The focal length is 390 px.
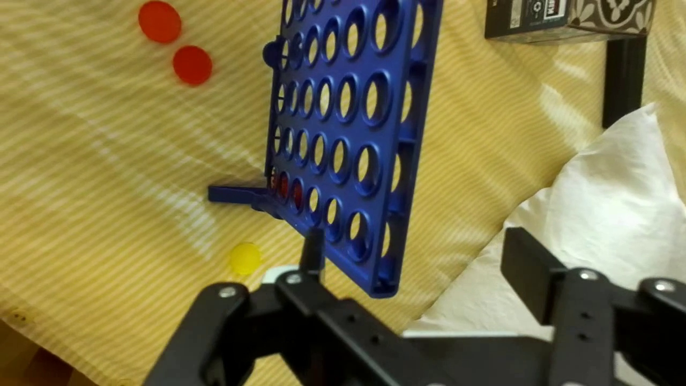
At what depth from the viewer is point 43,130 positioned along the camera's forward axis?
30.9cm

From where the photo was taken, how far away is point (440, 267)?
1.672 feet

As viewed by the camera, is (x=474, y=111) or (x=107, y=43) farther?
(x=474, y=111)

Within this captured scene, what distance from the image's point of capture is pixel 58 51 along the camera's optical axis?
30.1cm

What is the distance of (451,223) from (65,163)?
0.410 m

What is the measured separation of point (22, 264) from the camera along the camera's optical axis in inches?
12.96

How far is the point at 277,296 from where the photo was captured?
4.50 inches

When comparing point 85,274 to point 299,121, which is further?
point 85,274

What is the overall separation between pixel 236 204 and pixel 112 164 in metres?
0.111

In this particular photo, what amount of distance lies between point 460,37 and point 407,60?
1.054 ft

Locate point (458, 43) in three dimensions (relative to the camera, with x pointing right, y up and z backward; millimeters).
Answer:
(128, 173, -445)

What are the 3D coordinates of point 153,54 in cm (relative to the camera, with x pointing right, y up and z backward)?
(-16.1, 11.9, -33.0)

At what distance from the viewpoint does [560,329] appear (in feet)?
0.292

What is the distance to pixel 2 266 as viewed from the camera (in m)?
0.326

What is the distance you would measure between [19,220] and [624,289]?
1.319 ft

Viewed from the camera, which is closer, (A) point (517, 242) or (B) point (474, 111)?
(A) point (517, 242)

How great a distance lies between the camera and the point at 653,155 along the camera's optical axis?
1.512 feet

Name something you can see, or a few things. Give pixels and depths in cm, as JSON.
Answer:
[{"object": "yellow circle", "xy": [245, 259], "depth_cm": 39.5}, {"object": "blue board", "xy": [343, 129], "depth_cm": 21.7}]
